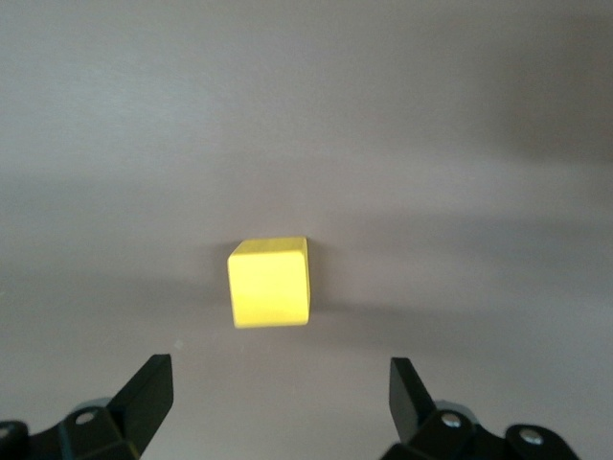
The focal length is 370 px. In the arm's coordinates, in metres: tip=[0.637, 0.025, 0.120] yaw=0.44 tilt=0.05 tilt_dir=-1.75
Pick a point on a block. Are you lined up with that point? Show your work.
Block: at (270, 282)
Spot straight below the gripper: (294, 305)
Offset right in the image ≈ -0.015 m
Offset up in the image ≈ 0.016 m
Image right, in the arm's axes = (cos(yaw), sin(yaw)) = (cos(0.44), sin(0.44)) = (0.905, 0.426)
Image up, in the arm's axes = (-sin(yaw), cos(yaw)) = (-0.426, 0.905)
Move = offset right × image right + offset up × image up = -0.015 × (0.905, 0.426) + 0.016 × (-0.426, 0.905) = (-0.020, 0.008) m
Target = tip + move = (0.637, 0.025) + (-0.020, 0.008) = (0.617, 0.033) m
Length of the move = √((-0.020)² + 0.008²) = 0.022 m
Lined up (within 0.02 m)? 0.022 ≥ 0.02, so no
